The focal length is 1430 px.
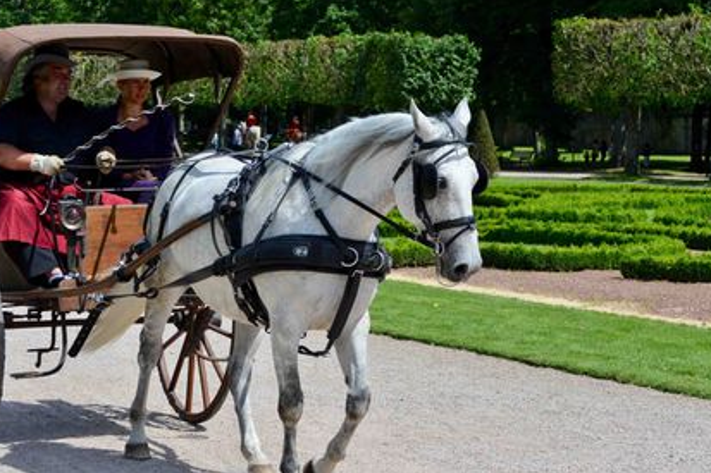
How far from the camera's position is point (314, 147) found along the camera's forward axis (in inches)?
314

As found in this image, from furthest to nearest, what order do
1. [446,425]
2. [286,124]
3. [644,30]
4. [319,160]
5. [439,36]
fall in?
[286,124], [439,36], [644,30], [446,425], [319,160]

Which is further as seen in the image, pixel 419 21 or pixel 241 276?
pixel 419 21

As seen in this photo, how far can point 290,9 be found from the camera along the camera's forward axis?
224ft

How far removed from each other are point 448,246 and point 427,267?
45.5 feet

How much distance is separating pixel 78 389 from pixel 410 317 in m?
4.75

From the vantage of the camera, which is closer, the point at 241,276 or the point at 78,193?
the point at 241,276

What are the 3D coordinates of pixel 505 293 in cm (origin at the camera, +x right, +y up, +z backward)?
(186, -70, -1770)

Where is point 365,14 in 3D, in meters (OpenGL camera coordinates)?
(0.50, 10.62, -68.48)

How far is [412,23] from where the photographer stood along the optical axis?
62.4m

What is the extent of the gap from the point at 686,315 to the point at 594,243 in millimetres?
6369

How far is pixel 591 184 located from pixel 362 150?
2889 cm

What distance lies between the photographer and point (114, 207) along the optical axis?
9599mm

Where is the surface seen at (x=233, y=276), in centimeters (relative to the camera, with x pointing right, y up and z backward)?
(-69, -22, -803)

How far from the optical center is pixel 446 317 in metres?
14.9

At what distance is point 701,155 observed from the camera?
55.9 meters

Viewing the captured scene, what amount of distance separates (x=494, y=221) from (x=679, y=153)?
53.2 metres

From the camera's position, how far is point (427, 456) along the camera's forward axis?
8637mm

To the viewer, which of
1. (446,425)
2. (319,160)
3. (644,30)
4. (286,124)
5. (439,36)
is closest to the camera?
(319,160)

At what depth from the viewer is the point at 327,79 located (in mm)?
59210

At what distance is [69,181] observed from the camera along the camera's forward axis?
9.54 meters

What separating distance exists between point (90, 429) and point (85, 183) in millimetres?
1780

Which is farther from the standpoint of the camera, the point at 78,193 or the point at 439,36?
the point at 439,36
